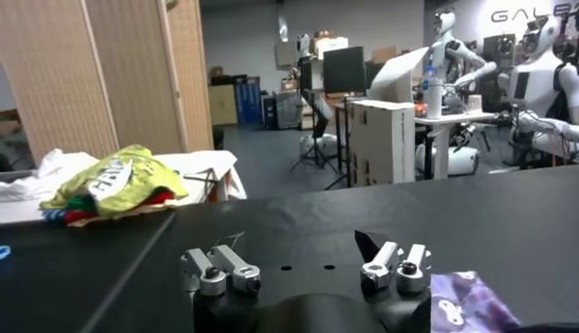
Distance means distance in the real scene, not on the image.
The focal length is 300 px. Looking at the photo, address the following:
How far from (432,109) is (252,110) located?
6638 millimetres

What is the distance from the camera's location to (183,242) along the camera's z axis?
0.534 m

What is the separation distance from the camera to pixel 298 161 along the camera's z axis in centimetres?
378.0

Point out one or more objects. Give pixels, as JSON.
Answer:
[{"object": "T-shirt", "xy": [461, 303]}]

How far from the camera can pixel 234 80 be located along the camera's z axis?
7.601m

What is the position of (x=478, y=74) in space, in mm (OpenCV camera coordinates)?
(1613, -789, 2517)

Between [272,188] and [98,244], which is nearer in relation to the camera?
[98,244]

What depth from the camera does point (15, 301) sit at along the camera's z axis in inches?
16.38

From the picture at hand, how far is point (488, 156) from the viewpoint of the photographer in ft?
10.887

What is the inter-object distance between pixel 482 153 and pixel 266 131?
13.055 feet

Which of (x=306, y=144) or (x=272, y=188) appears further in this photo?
(x=306, y=144)

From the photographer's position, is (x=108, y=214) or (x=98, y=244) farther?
(x=108, y=214)

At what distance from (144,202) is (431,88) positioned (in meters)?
1.352

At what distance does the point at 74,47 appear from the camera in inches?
74.19

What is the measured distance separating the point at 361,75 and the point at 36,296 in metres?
2.141

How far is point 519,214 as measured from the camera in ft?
1.693

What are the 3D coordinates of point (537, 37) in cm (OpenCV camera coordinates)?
(142.9, -74.4, 169.4)

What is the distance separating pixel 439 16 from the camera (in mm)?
2710
